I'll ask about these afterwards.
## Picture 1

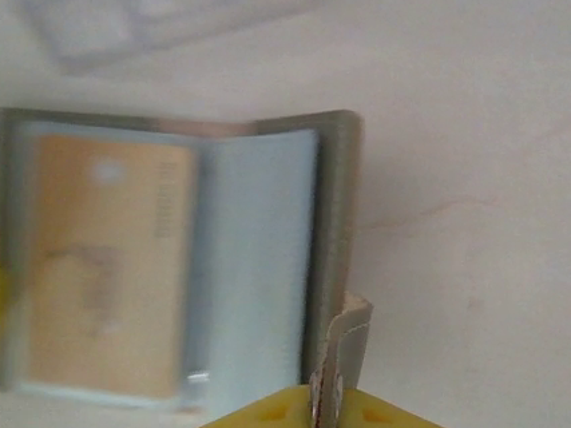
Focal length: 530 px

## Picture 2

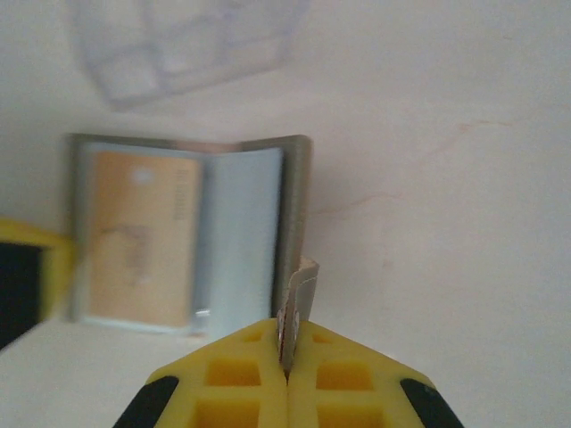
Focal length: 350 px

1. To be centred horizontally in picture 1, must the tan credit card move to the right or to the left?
right
